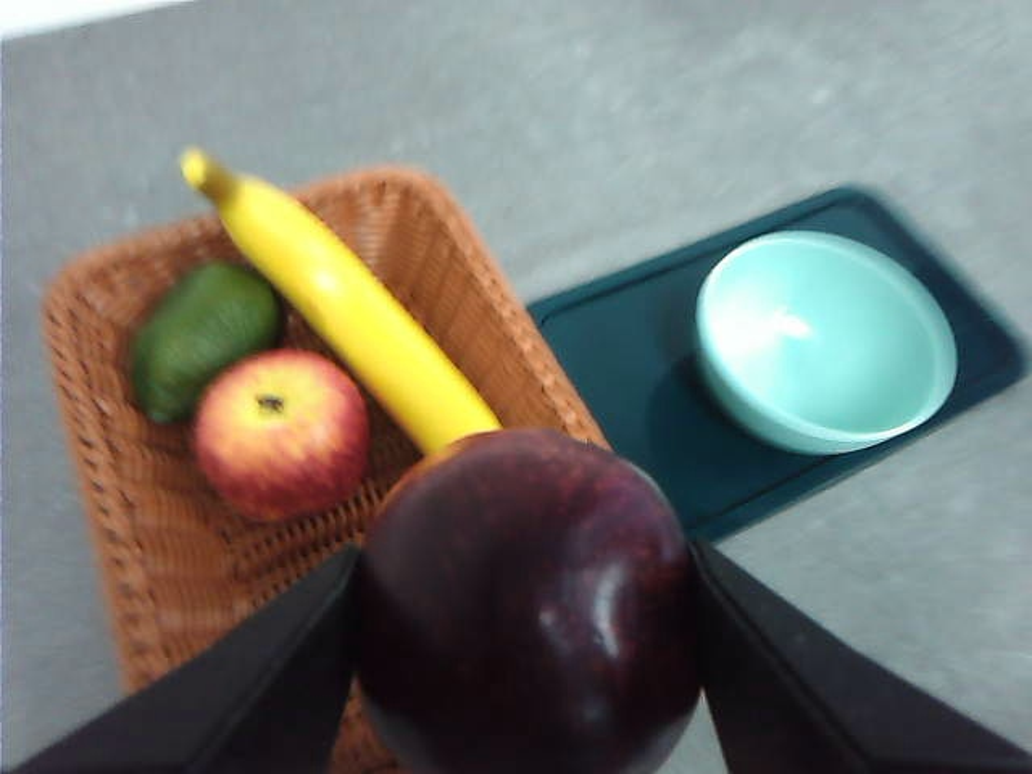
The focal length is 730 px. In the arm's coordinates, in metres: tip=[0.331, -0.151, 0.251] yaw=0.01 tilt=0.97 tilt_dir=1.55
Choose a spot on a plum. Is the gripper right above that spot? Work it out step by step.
Plum: pixel (529, 603)
Where the gripper would land: (533, 564)
Offset right in the image: about -0.001 m
Offset up in the image: about -0.016 m
Image right, in the arm's axes = (cos(yaw), sin(yaw)) = (cos(0.01), sin(0.01)) = (1.000, 0.010)
Image up, in the arm's axes = (-sin(yaw), cos(yaw)) = (-0.010, 1.000)
Move = offset right * image right + offset up * image up = -0.001 * (1.000, 0.010) + (-0.016) * (-0.010, 1.000) = (-0.001, -0.016) m
New position = tip + move = (0.331, -0.151) + (-0.001, -0.016) = (0.330, -0.167) m
Distance to move = sqrt((-0.001)^2 + (-0.016)^2) = 0.016 m
Lined up (within 0.02 m)? 0.016 < 0.02, so yes
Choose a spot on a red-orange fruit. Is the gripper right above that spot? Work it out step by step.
Red-orange fruit: pixel (279, 432)
Where the gripper would land: (533, 564)
Offset right in the image: about -0.094 m
Offset up in the image: about 0.105 m
Image right, in the arm's axes = (cos(yaw), sin(yaw)) = (cos(0.01), sin(0.01)) = (1.000, 0.010)
Image up, in the arm's axes = (-sin(yaw), cos(yaw)) = (-0.010, 1.000)
Move = offset right * image right + offset up * image up = -0.094 * (1.000, 0.010) + 0.105 * (-0.010, 1.000) = (-0.095, 0.104) m
New position = tip + move = (0.331, -0.151) + (-0.095, 0.104) = (0.236, -0.047) m
Distance to move = sqrt((-0.095)^2 + 0.104^2) = 0.141 m
Lined up (within 0.02 m)? 0.141 >= 0.02, so no
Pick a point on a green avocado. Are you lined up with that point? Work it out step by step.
Green avocado: pixel (203, 329)
Where the gripper would land: (533, 564)
Offset right in the image: about -0.139 m
Offset up in the image: about 0.161 m
Image right, in the arm's axes = (cos(yaw), sin(yaw)) = (cos(0.01), sin(0.01)) = (1.000, 0.010)
Image up, in the arm's axes = (-sin(yaw), cos(yaw)) = (-0.010, 1.000)
Move = offset right * image right + offset up * image up = -0.139 * (1.000, 0.010) + 0.161 * (-0.010, 1.000) = (-0.141, 0.160) m
New position = tip + move = (0.331, -0.151) + (-0.141, 0.160) = (0.190, 0.009) m
Distance to move = sqrt((-0.141)^2 + 0.160^2) = 0.213 m
Lined up (within 0.02 m)? 0.213 >= 0.02, so no
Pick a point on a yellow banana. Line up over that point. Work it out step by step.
Yellow banana: pixel (341, 302)
Where the gripper would land: (533, 564)
Offset right in the image: about -0.081 m
Offset up in the image: about 0.179 m
Image right, in the arm's axes = (cos(yaw), sin(yaw)) = (cos(0.01), sin(0.01)) = (1.000, 0.010)
Image up, in the arm's axes = (-sin(yaw), cos(yaw)) = (-0.010, 1.000)
Move = offset right * image right + offset up * image up = -0.081 * (1.000, 0.010) + 0.179 * (-0.010, 1.000) = (-0.083, 0.178) m
New position = tip + move = (0.331, -0.151) + (-0.083, 0.178) = (0.248, 0.027) m
Distance to move = sqrt((-0.083)^2 + 0.178^2) = 0.196 m
Lined up before moving (within 0.02 m)? 0.196 >= 0.02, so no
